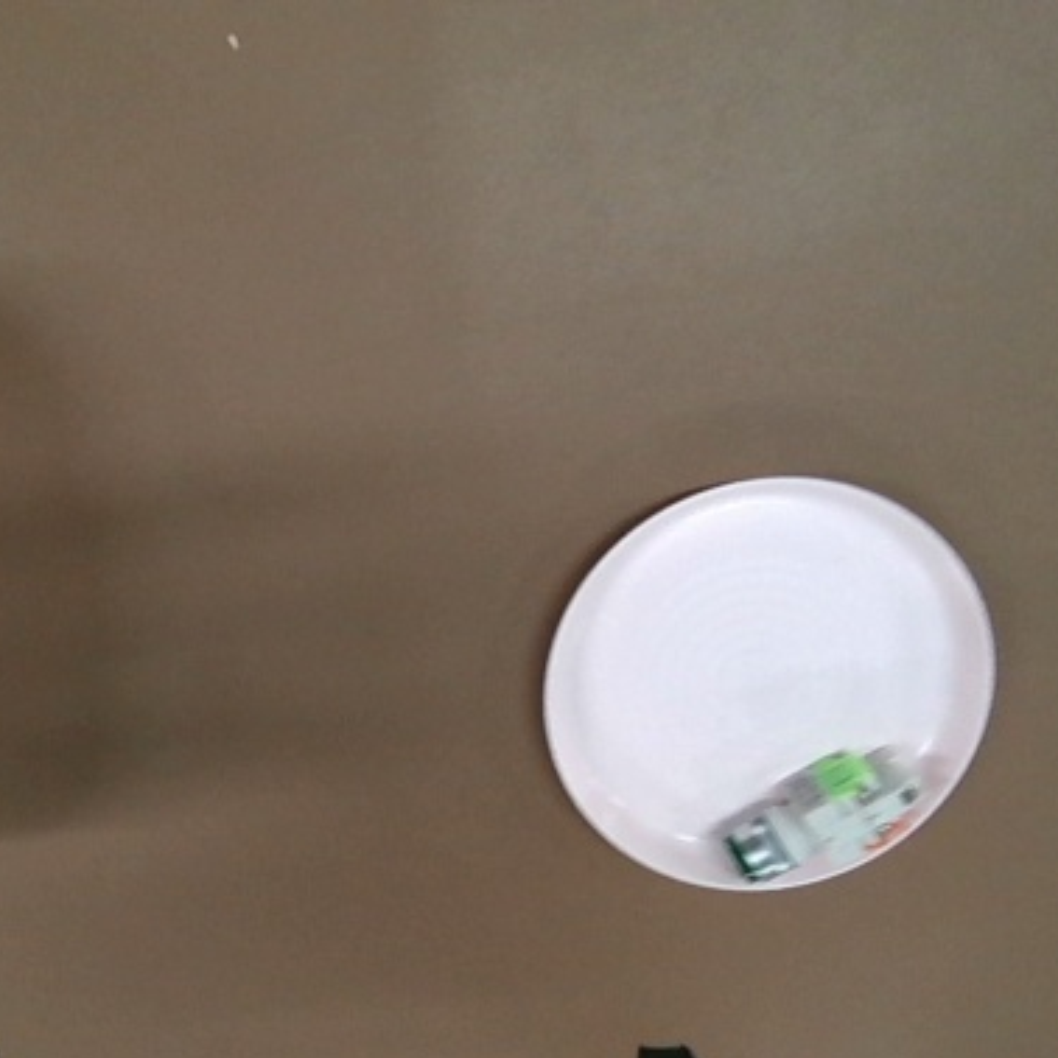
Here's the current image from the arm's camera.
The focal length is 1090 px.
Query: Tell me the width of the small green-and-white component in the real world.
Result: Something like 4.2 centimeters.
Query: Figure out the length of the small green-and-white component.
Result: It measures roughly 8.6 centimeters.
Query: Can you tell how far the small green-and-white component is from the camera?
Result: Looks like 45.3 centimeters.
